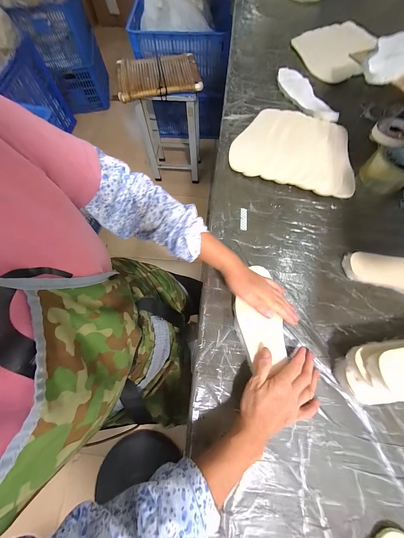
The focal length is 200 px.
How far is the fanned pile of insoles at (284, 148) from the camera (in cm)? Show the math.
Endpoints: (229, 150), (355, 183)
Real size ≈ 33.6 cm
Apparent size = √((355 - 229)² + (183 - 150)²) = 130 px
Distance from the camera = focal length · real size / apparent size = 200 · 33.6 / 130 = 51.7 cm
